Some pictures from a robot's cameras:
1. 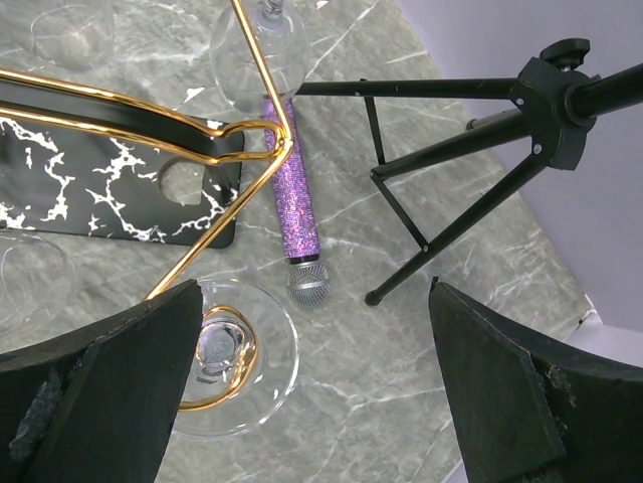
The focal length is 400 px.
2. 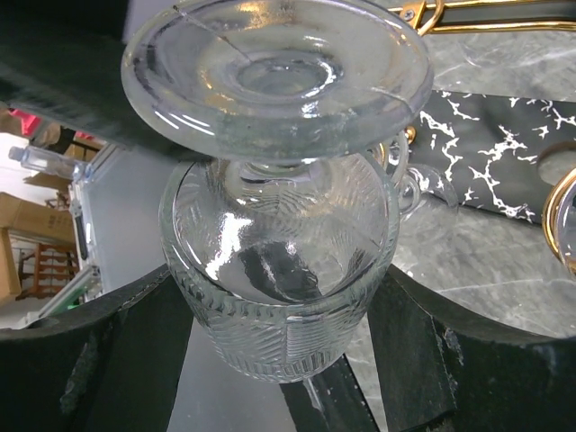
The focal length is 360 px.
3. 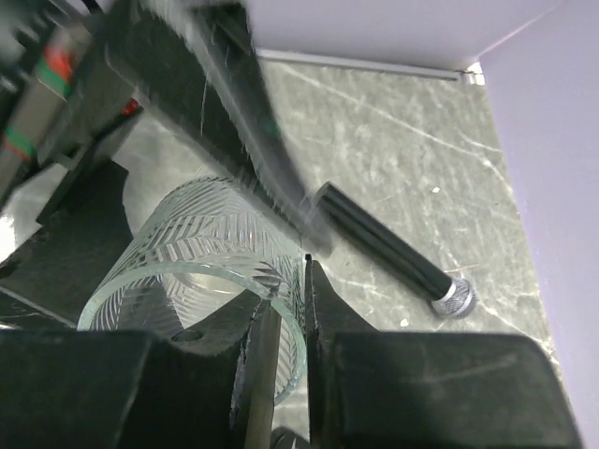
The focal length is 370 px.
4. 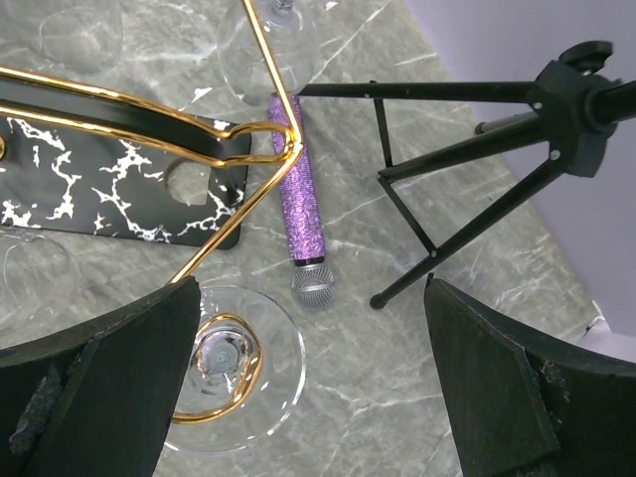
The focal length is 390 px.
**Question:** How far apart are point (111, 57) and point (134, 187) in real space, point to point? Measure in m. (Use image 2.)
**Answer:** Roughly 0.80m

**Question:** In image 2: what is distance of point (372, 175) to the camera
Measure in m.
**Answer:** Roughly 0.10m

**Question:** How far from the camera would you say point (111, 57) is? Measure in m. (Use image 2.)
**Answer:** Roughly 0.10m

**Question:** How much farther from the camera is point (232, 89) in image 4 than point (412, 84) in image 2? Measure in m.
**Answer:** 0.35m

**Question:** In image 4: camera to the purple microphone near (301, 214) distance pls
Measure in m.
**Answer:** Roughly 0.44m

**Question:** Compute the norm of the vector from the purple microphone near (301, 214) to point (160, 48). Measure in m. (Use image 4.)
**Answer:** Roughly 0.24m

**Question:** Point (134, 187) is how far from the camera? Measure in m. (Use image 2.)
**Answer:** Roughly 0.83m

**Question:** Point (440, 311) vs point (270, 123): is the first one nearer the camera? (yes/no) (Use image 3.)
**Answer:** No

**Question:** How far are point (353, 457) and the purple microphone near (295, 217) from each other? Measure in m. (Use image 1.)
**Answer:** Roughly 0.32m

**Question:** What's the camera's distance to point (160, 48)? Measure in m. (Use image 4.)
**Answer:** Roughly 0.42m

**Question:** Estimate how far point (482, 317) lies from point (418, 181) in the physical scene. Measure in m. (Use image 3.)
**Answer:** Roughly 0.20m

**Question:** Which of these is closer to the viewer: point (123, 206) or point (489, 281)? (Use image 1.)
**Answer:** Point (123, 206)

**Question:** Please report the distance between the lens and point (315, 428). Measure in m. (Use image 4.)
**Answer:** Roughly 0.48m

